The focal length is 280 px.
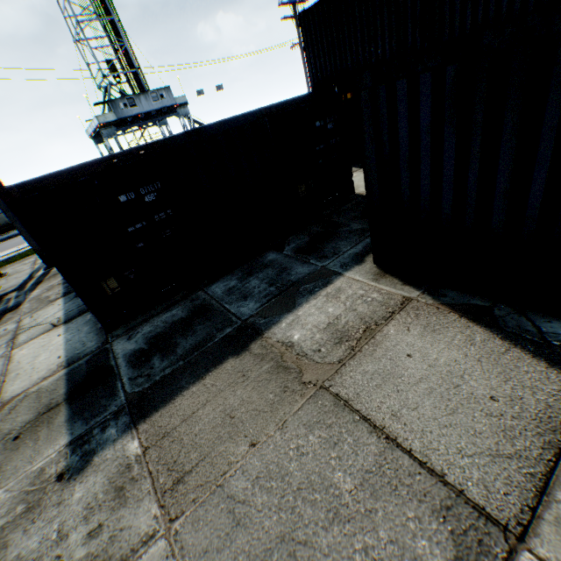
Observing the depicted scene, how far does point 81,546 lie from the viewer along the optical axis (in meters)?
2.67

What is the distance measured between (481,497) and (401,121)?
13.3 ft

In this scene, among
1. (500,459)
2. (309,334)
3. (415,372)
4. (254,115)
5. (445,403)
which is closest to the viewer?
(500,459)

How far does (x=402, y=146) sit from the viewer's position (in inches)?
151

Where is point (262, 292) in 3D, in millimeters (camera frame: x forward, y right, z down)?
(5566, -357, 235)

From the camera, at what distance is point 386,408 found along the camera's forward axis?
2.99 meters

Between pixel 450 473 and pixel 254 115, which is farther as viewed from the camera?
pixel 254 115

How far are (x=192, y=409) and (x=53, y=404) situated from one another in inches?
102

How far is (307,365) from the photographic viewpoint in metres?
3.75

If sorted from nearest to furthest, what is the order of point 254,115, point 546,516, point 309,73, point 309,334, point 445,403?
point 546,516 → point 445,403 → point 309,334 → point 254,115 → point 309,73

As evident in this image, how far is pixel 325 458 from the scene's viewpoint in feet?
9.01

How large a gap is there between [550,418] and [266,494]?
2678mm

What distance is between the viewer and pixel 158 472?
3.07 meters

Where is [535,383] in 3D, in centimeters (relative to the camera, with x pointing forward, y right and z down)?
(280, 255, 103)

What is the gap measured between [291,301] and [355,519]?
3.21m

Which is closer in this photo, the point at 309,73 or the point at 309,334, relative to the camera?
the point at 309,334

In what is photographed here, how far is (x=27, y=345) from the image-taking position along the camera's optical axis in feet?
20.7

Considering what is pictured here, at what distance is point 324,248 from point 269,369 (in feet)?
11.2

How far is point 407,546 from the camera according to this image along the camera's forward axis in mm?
2092

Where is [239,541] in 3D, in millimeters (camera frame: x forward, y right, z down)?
(2383, -346, 2215)

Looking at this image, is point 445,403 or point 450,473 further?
point 445,403

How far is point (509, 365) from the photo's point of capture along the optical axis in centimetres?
302

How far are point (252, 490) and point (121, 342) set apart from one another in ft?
13.1
